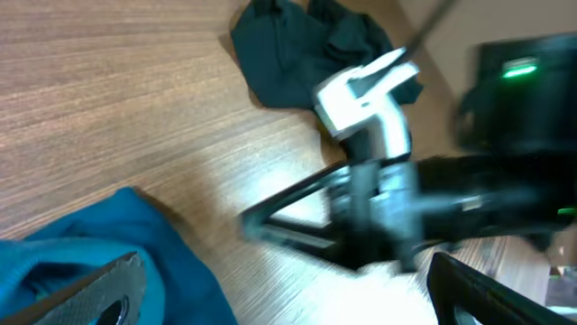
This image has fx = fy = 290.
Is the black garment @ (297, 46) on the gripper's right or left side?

Right.

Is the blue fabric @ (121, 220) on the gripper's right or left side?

Left.

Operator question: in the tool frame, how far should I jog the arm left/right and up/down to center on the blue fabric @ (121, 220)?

Left: 12.0 cm; down: 5.7 cm.

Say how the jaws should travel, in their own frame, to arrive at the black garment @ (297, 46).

Right: 1.1 cm; up: 4.2 cm; forward: 32.8 cm.

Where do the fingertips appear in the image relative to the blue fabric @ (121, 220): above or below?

Below.

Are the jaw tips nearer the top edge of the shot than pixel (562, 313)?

Yes.

